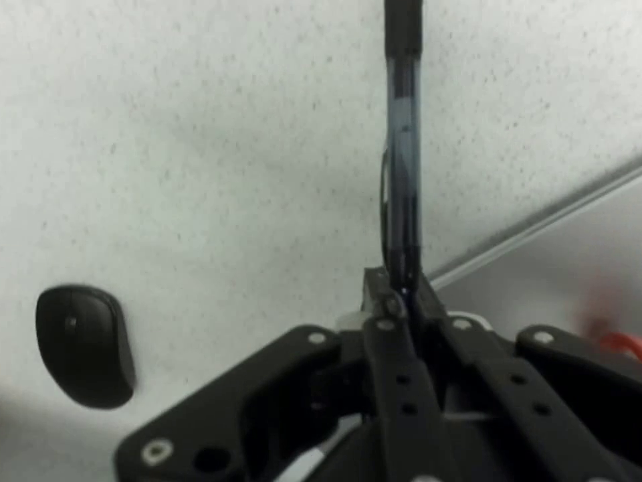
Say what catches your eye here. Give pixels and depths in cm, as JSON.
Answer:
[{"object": "slim black plastic pen", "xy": [404, 154], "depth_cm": 15.5}]

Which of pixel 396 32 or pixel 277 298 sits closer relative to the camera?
pixel 396 32

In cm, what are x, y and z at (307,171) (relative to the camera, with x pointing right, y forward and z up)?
(-0.8, 28.3, 4.0)

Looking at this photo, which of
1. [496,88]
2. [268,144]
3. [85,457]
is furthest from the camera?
[85,457]

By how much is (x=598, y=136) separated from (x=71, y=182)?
0.991 feet

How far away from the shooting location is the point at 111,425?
16.98 inches

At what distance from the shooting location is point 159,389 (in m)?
0.400

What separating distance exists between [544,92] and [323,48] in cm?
11.2

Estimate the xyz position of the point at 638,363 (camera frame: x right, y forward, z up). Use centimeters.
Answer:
(7.2, 11.4, -2.8)

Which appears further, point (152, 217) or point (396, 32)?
point (152, 217)

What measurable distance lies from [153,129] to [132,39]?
0.160 ft

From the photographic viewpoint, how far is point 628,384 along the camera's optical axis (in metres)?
0.105

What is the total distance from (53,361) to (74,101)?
207mm

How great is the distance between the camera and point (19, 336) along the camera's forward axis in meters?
0.381

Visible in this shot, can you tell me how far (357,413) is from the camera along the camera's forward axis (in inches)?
5.00

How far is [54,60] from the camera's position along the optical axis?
0.263 metres

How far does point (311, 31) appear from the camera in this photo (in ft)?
0.797

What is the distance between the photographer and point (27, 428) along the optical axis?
17.54 inches
